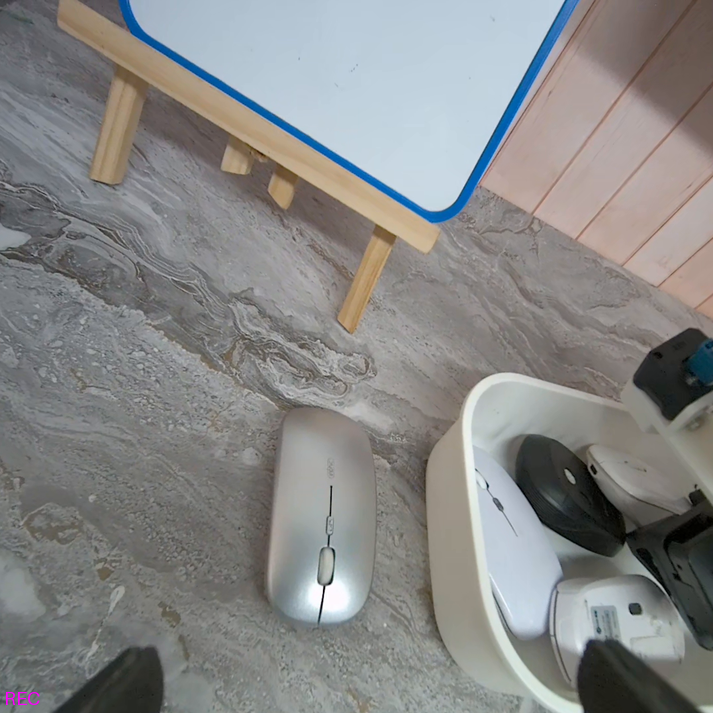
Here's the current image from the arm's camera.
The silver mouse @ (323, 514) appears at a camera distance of 22 centimetres.
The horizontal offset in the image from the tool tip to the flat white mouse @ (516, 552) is 8 centimetres right.
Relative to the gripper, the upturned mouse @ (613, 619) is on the right.
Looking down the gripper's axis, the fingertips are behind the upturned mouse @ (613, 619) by 10 centimetres.
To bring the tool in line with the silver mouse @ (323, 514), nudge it left.
